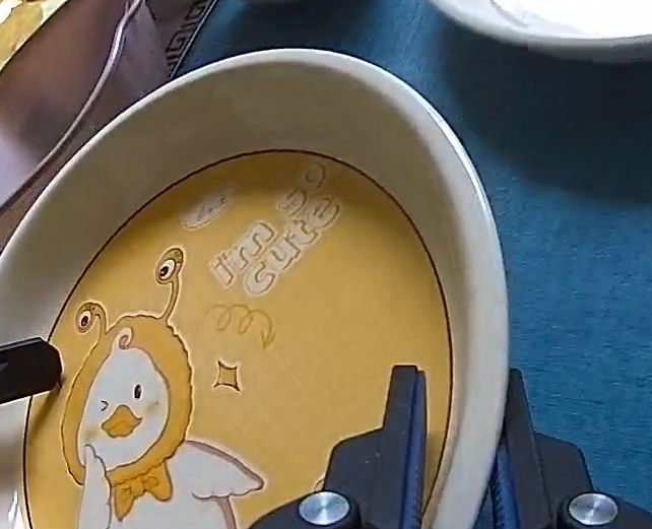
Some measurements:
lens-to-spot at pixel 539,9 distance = 0.196 meters.
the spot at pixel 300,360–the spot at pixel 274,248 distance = 0.035 meters.
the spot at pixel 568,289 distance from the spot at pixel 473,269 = 0.072 meters.
